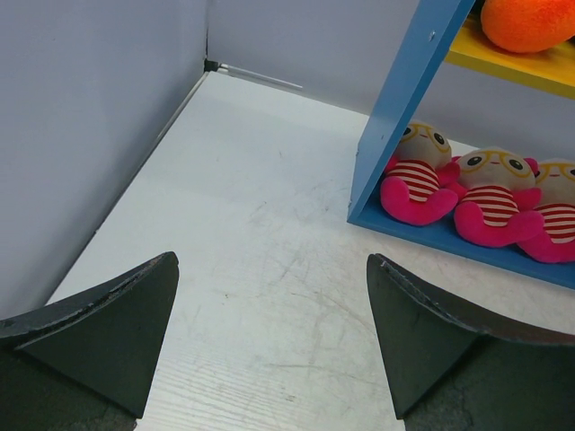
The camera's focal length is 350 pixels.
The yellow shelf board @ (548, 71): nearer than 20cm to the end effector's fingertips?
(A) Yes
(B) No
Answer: (B)
